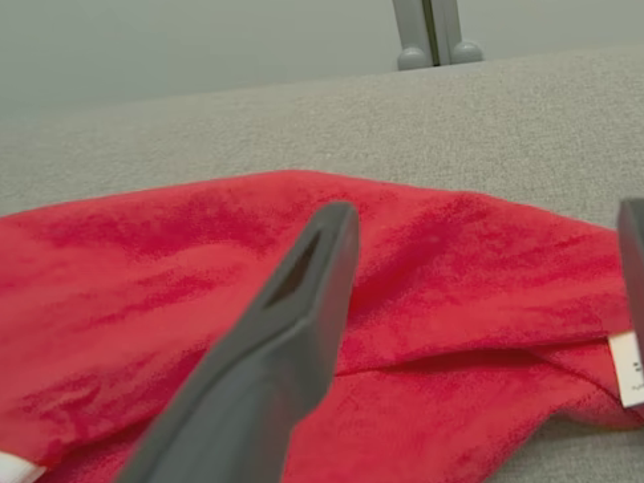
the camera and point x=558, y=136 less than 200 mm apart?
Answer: no
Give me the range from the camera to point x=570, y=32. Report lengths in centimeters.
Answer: It's roughly 75.1 cm from the lens.
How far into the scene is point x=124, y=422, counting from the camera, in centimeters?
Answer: Around 23.9 cm.
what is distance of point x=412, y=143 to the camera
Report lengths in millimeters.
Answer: Somewhere near 356 mm.
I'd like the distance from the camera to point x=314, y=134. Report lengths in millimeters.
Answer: 395 mm, roughly.
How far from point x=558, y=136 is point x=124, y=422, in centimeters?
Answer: The distance is about 23.5 cm.
